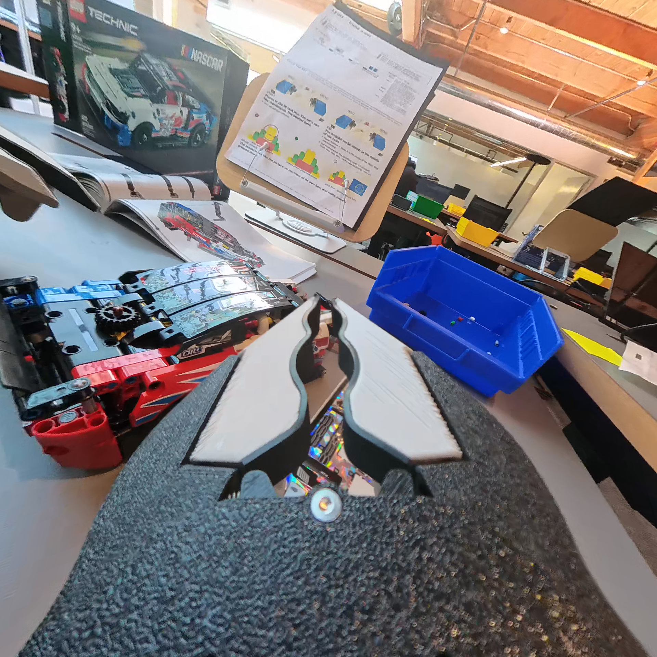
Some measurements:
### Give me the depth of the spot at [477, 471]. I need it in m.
0.061 m

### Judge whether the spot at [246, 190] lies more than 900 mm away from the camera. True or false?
False

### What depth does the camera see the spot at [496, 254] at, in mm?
1625 mm

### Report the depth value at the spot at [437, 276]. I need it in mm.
582 mm

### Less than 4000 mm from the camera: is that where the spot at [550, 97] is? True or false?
False

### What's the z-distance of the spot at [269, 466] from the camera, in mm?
66 mm

